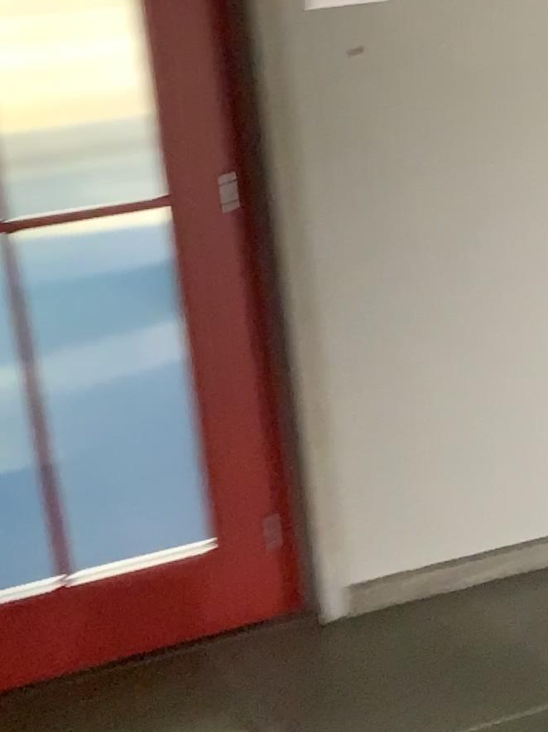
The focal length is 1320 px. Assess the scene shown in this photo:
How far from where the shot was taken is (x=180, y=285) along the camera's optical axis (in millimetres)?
3153

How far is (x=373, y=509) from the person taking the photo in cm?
337

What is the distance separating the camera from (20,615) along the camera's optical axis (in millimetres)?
3160

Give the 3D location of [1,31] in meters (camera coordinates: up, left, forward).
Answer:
(0.73, 0.60, 2.91)

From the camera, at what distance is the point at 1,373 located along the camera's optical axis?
3.05 meters

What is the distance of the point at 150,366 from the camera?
10.4 feet

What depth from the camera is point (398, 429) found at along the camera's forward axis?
335 centimetres

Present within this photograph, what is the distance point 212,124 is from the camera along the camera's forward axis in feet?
10.1

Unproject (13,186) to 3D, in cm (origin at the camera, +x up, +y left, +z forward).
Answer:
(40, 58, 299)

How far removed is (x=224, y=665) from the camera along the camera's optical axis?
10.4 feet

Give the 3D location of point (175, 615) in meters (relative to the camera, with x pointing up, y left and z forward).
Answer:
(-0.62, 0.25, 3.29)

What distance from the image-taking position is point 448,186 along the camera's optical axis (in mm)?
3268
